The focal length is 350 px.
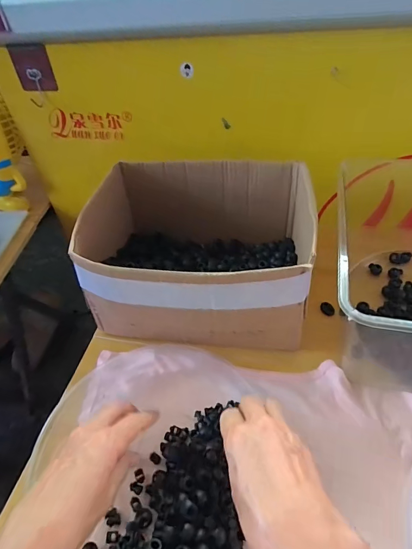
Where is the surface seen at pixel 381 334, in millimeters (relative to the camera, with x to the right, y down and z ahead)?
(208, 71, 416)

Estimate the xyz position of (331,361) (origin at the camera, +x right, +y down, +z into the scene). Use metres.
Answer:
(0.143, 0.099, 0.399)

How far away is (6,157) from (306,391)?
654mm

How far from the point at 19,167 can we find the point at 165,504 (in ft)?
2.314

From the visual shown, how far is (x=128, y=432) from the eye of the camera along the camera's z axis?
0.953 ft

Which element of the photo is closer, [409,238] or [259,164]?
[259,164]

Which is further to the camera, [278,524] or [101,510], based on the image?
[101,510]

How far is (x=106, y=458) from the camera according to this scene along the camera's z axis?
261mm

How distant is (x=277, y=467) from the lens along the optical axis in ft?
0.757

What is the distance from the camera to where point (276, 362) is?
1.415 feet

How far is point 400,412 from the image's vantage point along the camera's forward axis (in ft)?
1.215

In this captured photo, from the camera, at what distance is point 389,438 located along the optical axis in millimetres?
356

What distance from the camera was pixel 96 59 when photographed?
524mm

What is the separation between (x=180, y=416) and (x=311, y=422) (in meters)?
0.142

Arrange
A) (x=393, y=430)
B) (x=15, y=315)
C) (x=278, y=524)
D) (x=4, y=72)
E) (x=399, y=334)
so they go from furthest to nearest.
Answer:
(x=15, y=315), (x=4, y=72), (x=399, y=334), (x=393, y=430), (x=278, y=524)

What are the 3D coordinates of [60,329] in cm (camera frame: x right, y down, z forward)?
(-46.8, 17.5, 112.4)

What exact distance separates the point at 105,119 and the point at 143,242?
0.219 meters

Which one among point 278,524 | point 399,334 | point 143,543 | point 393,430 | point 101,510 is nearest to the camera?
point 278,524

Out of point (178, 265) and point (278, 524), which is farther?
point (178, 265)

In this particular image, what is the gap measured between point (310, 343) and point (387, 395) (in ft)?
0.327

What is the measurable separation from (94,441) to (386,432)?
0.287 metres

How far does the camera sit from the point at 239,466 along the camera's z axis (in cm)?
24.1

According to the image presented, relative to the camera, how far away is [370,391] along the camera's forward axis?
1.276ft
